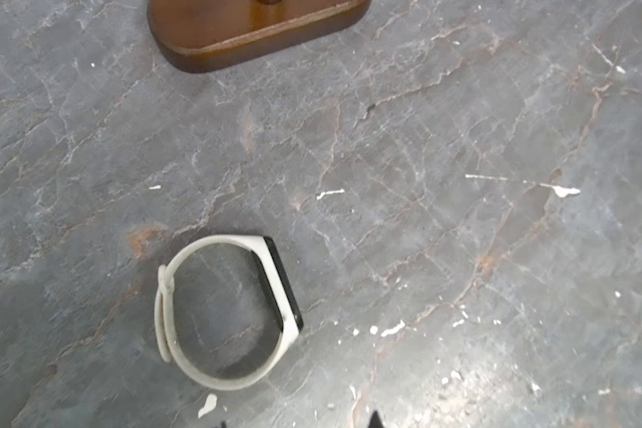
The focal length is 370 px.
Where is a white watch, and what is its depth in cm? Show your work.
Pixel: (263, 248)
Endpoints: (156, 337), (290, 287)
Apparent span = √((290 − 156)² + (337 − 287)²) = 143 px
Physical span ≈ 6.9 cm
Depth = focal length × physical span ÷ apparent span = 370 × 6.9 ÷ 143 = 17.9 cm
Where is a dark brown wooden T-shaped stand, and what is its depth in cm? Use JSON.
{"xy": [237, 8], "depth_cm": 19.2}
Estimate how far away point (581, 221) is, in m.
0.209
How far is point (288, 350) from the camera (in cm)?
18.5
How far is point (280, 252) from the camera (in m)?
0.192
